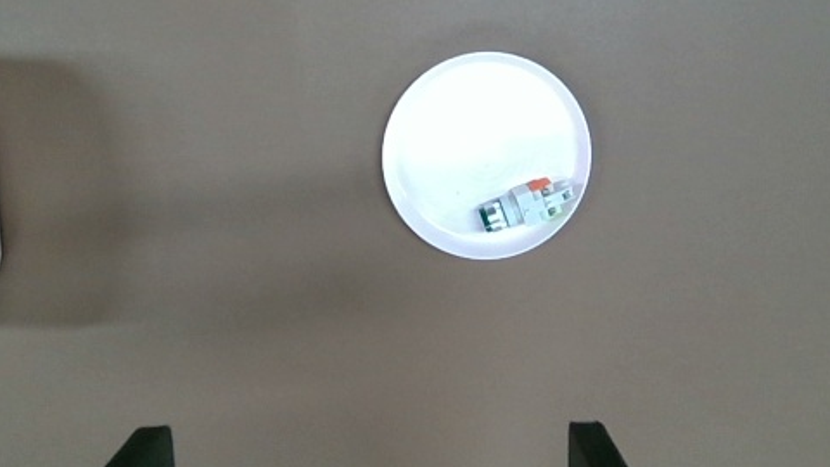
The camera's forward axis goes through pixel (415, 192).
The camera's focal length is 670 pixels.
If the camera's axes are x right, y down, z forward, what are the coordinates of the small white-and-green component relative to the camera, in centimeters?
[9.6, 1.1, 58.9]
